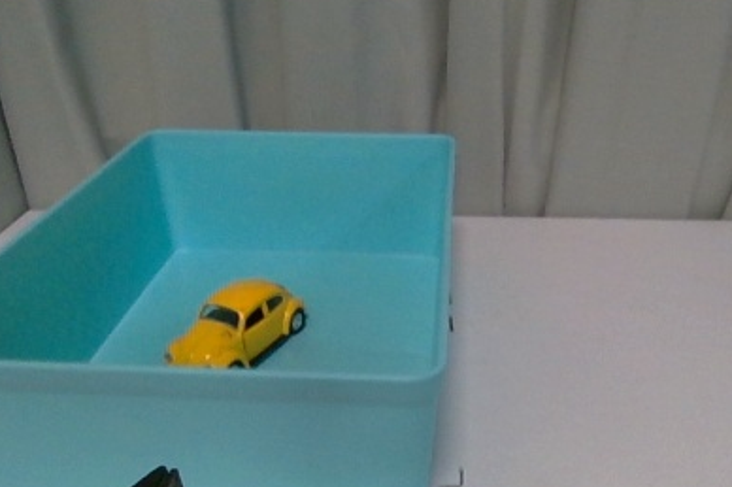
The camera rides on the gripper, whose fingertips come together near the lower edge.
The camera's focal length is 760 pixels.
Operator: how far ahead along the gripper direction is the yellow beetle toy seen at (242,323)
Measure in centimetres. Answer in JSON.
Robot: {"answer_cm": 32.4}
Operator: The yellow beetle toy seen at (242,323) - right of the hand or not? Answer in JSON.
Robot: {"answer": false}
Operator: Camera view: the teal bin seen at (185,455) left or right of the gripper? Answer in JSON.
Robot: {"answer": "left"}
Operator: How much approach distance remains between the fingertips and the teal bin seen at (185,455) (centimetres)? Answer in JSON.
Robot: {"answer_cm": 18.1}
